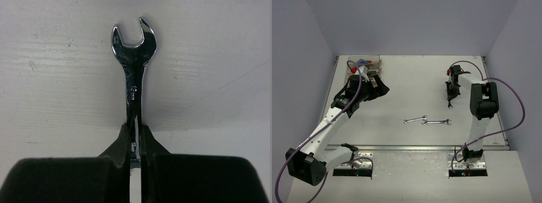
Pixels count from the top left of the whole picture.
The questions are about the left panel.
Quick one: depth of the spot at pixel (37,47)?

108 mm

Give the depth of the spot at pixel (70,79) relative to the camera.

122 mm

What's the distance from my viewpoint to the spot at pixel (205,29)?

101 mm

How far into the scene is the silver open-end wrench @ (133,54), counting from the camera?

107 mm

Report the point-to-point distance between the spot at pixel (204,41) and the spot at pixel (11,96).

150 mm

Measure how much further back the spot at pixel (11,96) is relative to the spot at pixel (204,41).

26 mm

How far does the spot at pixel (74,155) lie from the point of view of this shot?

173 mm

